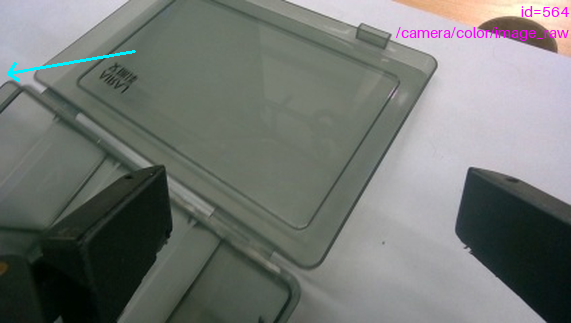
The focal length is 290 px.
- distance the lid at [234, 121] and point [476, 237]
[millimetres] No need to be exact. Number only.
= 138
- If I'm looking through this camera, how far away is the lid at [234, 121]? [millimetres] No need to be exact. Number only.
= 182
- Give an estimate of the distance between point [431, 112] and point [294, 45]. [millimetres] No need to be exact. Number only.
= 96
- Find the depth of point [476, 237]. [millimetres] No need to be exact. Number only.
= 86
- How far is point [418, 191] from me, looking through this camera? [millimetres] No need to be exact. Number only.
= 152
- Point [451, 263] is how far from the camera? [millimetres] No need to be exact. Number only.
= 139
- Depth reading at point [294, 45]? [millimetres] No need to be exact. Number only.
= 194
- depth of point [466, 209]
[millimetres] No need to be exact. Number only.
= 88
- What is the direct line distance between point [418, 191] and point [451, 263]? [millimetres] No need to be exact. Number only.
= 37
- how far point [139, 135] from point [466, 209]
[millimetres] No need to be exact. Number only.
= 181
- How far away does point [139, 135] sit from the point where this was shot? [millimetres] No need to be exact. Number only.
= 187
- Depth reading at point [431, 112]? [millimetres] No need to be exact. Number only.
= 165
